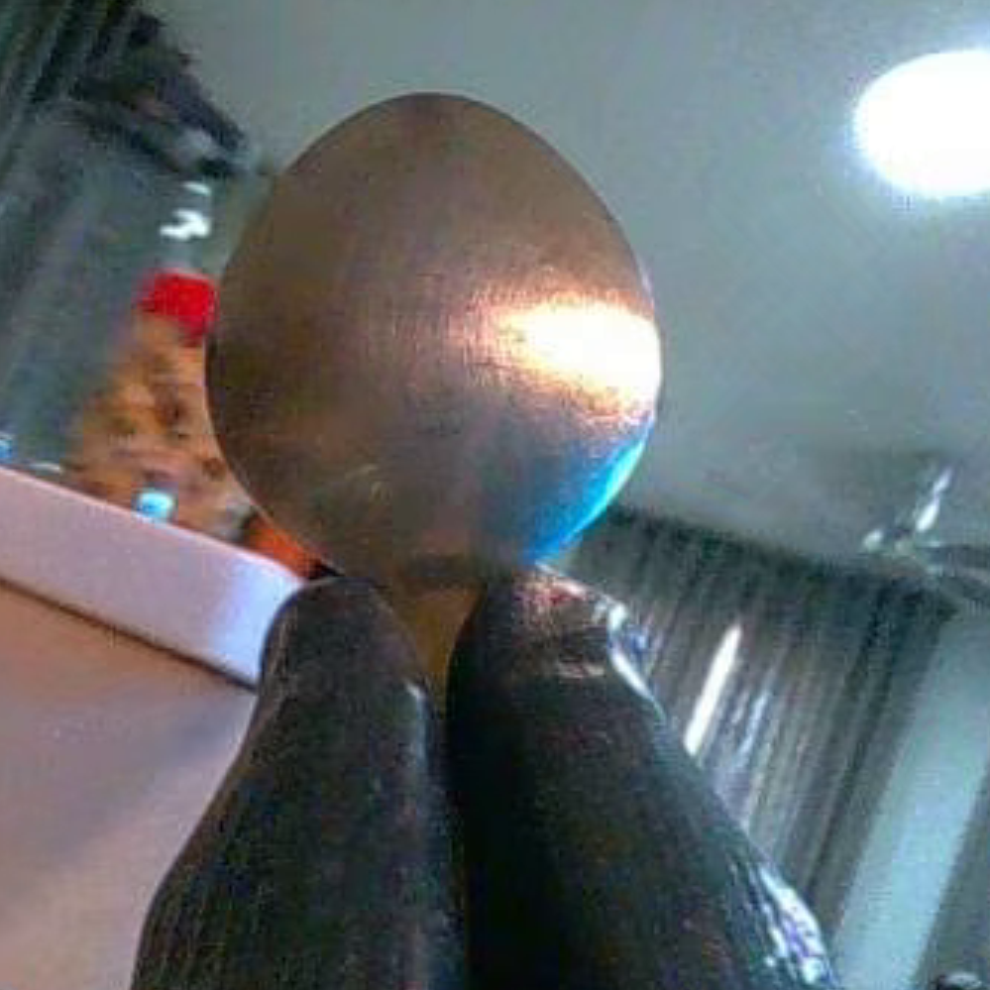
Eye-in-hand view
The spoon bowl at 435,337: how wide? Roughly 44 mm.
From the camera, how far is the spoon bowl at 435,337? Roughly 104 mm.
